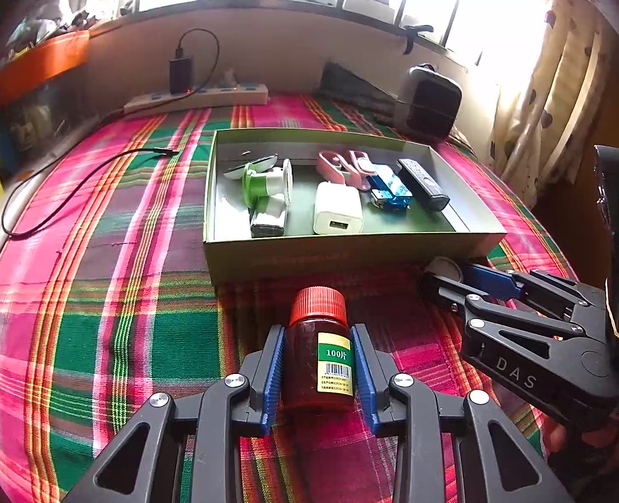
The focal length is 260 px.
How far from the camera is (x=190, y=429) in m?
0.06

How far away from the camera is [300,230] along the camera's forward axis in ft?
0.59

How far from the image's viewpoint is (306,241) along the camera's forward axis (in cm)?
12.8

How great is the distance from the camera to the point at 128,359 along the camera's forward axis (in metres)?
0.10

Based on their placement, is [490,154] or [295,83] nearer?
[295,83]

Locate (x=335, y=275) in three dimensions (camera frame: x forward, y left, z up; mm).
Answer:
(157, -16, -15)

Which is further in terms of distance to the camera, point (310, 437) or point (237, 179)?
point (237, 179)

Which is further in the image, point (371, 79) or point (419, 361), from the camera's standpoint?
point (371, 79)

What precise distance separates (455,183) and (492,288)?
14.0cm

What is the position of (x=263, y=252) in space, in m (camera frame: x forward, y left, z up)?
(0.126, 0.023, 0.000)

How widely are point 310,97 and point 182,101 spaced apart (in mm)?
254

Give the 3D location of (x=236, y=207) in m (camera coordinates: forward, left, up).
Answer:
(0.185, 0.055, 0.034)

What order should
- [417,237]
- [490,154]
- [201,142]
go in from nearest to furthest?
[417,237], [201,142], [490,154]

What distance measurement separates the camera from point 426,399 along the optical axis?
64 mm

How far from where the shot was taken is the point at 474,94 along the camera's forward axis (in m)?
0.51

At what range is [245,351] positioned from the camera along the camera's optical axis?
0.12m

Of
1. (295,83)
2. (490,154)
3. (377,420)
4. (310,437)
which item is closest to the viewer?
(377,420)

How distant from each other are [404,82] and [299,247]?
0.39 metres

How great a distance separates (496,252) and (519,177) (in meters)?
0.47

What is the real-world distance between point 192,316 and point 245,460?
7.9 cm

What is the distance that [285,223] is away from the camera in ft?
0.56

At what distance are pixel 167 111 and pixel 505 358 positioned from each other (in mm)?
496

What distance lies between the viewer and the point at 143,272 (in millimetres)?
137
